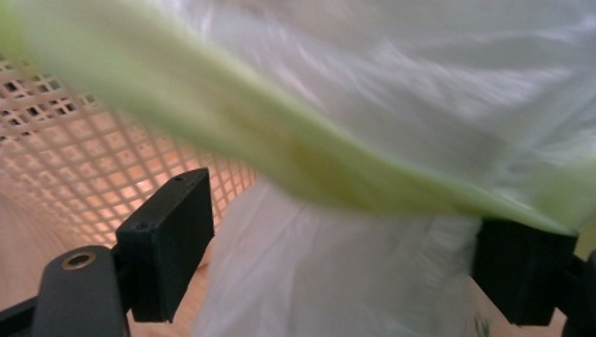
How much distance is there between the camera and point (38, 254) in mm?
292

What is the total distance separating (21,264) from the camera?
0.933 ft

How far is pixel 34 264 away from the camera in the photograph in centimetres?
28.2
